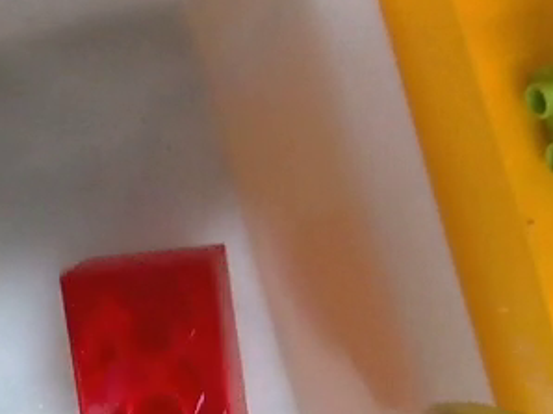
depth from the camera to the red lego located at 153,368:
123 mm.
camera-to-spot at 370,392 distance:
131 mm.
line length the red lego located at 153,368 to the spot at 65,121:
73 mm.
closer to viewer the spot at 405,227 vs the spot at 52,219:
The spot at 405,227.
